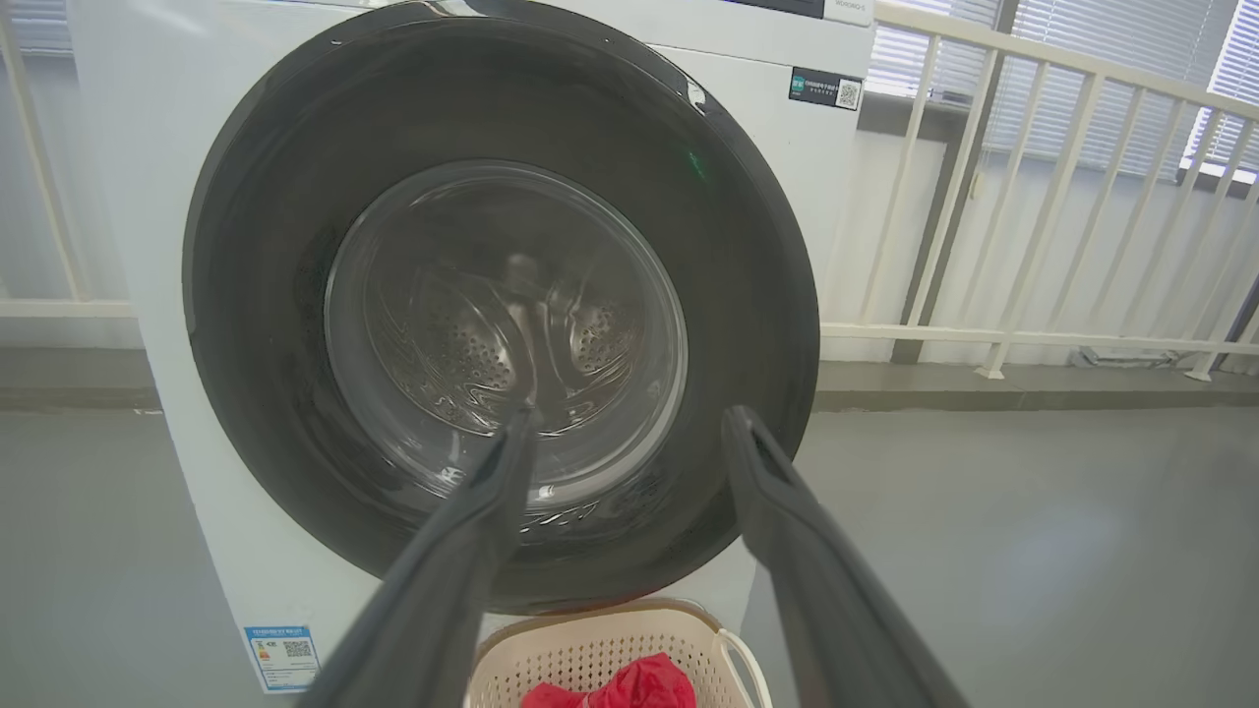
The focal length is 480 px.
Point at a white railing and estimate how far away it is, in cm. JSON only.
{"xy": [1143, 242], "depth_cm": 149.8}
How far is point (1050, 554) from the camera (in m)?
0.843
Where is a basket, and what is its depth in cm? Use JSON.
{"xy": [570, 652], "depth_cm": 52.6}
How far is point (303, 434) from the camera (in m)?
0.389
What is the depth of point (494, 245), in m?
0.411
